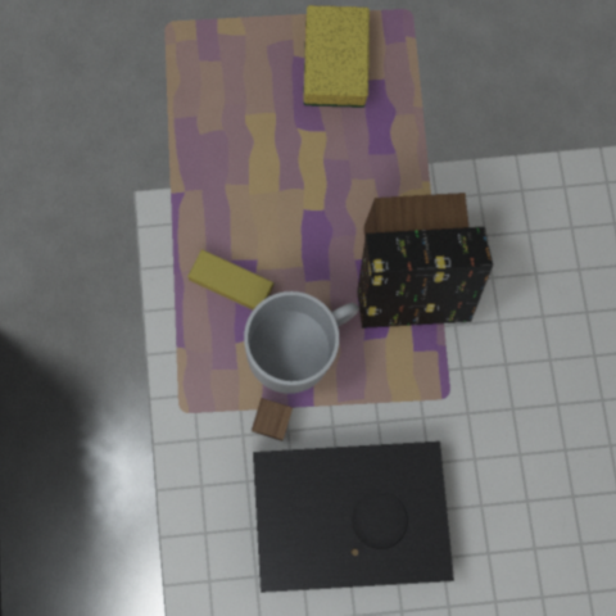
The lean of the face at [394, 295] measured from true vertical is 18 deg.
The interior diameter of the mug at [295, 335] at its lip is 83 millimetres.
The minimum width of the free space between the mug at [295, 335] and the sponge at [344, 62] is 228 millimetres.
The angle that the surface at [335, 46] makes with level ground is 0 deg.
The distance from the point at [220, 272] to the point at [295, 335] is 102 millimetres.
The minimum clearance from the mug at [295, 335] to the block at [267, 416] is 13 millimetres.
